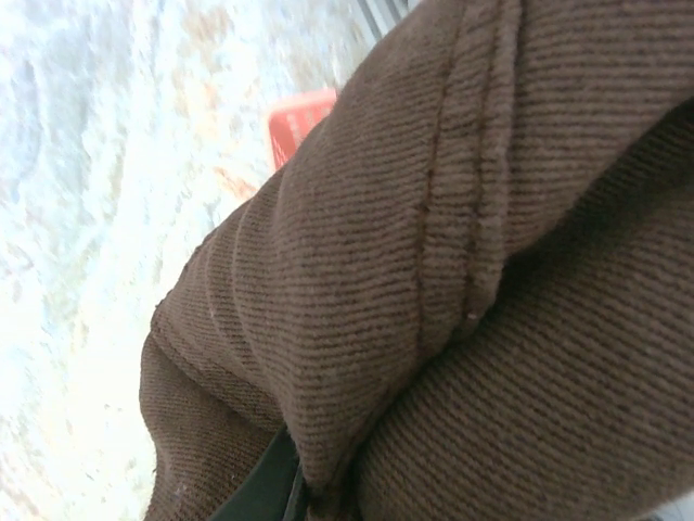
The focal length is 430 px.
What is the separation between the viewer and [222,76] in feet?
1.464

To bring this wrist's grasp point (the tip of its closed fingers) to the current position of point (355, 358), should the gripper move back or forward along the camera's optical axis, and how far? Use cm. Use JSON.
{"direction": "back", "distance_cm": 3.5}

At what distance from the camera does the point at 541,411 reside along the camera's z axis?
5.4cm

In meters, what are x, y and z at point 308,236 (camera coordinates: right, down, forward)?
(-0.006, -0.004, 0.061)

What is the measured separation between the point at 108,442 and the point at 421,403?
441mm

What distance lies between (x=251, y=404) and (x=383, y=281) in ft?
0.156

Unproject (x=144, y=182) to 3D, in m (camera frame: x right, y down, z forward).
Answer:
(-0.211, -0.081, 0.433)

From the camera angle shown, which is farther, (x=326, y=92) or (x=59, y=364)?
(x=59, y=364)

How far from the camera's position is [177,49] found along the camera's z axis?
17.79 inches

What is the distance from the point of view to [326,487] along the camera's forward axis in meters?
0.059

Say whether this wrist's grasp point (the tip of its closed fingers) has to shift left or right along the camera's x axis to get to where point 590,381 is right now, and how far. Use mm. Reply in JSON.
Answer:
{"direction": "right", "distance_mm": 28}

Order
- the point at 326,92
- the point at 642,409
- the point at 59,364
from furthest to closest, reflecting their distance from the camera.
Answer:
1. the point at 59,364
2. the point at 326,92
3. the point at 642,409

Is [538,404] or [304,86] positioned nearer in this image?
[538,404]

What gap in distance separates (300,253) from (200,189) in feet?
1.324

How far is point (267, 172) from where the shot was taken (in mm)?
431

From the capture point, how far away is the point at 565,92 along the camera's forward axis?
0.052m

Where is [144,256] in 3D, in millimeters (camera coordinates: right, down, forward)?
(-206, -5, 423)

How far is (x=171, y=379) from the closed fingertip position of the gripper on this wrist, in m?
0.046

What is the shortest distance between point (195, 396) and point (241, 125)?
1.281 ft

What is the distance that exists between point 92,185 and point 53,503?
30.7cm

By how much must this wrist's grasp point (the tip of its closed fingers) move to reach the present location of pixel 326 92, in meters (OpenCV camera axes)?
(-0.023, -0.176, 0.260)

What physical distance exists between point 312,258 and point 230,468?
52mm

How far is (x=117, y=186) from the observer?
43.4 centimetres

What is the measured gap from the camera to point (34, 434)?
1.320ft

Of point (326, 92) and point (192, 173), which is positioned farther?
point (192, 173)

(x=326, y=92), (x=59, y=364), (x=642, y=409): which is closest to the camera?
(x=642, y=409)

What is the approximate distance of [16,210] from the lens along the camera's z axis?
17.06 inches
